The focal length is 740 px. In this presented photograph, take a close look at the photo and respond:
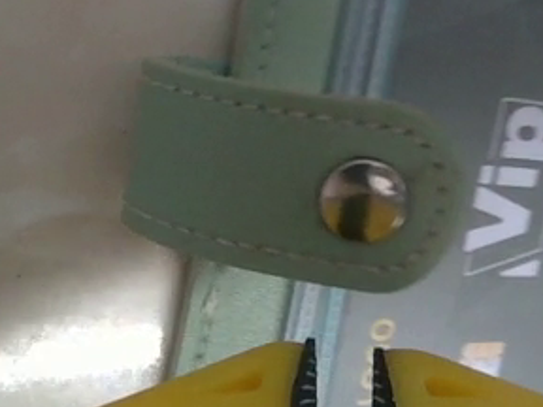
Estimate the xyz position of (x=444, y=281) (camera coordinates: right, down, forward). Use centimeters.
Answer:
(2.9, 1.3, 12.6)

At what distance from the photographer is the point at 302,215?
0.279ft

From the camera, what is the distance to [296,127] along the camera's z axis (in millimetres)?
84

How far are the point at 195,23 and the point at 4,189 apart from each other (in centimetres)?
3.4

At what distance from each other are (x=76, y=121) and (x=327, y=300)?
4.8 centimetres

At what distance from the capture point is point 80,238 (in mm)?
108

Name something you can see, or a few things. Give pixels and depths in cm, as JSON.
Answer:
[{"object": "card holder", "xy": [244, 166], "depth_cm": 8.7}]

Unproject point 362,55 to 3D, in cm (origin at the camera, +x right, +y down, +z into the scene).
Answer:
(1.4, -2.2, 10.9)

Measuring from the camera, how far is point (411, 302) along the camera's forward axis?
0.125 meters

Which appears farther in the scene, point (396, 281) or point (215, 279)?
point (215, 279)

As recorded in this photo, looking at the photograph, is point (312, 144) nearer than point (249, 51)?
Yes

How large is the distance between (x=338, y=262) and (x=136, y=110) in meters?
0.036

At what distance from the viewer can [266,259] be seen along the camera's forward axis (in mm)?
88

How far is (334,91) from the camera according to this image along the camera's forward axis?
109 millimetres

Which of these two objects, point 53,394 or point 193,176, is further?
point 53,394

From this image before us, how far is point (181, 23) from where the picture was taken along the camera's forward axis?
0.335 ft

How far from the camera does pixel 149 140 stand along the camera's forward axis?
9.6cm

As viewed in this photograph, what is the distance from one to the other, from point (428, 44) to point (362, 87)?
0.013 metres
